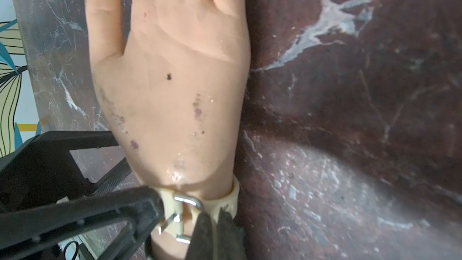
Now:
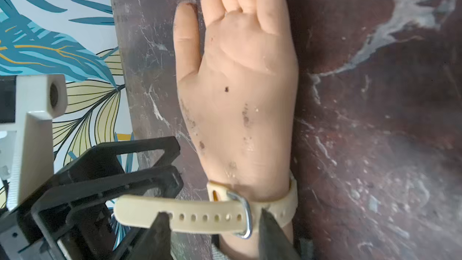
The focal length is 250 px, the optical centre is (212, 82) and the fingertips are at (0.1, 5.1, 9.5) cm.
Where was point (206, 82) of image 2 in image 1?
[138, 67]
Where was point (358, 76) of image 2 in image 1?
[286, 74]
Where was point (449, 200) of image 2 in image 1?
[354, 187]
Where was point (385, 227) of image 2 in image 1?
[301, 213]
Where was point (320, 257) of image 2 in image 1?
[245, 242]
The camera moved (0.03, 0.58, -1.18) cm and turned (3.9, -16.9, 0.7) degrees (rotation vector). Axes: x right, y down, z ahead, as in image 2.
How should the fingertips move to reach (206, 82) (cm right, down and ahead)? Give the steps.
Match in image 1: (138, 67)
Lens distortion: small
With the camera's turn undone = (138, 67) rotated by (-3.9, 16.9, -0.7) degrees = (214, 85)
Parallax in x = 214 - 206 = 8 px, too small to triangulate
Estimated depth: about 14.7 cm
Right of the camera = (x - centre x) * depth / focal length = (206 - 212) * 14.7 / 250 = -0.4 cm
Down from the camera = (y - centre y) * depth / focal length = (82 - 82) * 14.7 / 250 = 0.0 cm
From the fingertips = (right, down, depth) - fingertips = (-0.4, 0.0, 14.7) - (0.1, 5.1, 9.5) = (-0.5, -5.1, 5.2) cm
Between the fingers? no
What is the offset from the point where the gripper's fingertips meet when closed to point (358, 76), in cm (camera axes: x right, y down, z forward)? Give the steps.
Match in image 1: (286, 74)
Lens distortion: small
With the camera's turn undone = (286, 74) rotated by (-3.9, 16.9, -0.7) degrees = (377, 90)
Parallax in x = 377 - 358 = 19 px
Pixels from centre = 377 - 212 = 165 px
Depth = (focal length * move right - pixels from centre * move ahead) / parallax = (250 * 0.03 - 165 * (-1.18)) / 19 = (7.5 - (-194.7)) / 19 = 202.2 / 19 = 10.6 cm
Right of the camera = (x - centre x) * depth / focal length = (358 - 212) * 10.6 / 250 = 6.2 cm
Down from the camera = (y - centre y) * depth / focal length = (76 - 82) * 10.6 / 250 = -0.3 cm
From the fingertips = (right, down, depth) - fingertips = (6.2, -0.3, 10.6) - (0.1, 5.1, 9.5) = (6.1, -5.4, 1.1) cm
Between the fingers? no
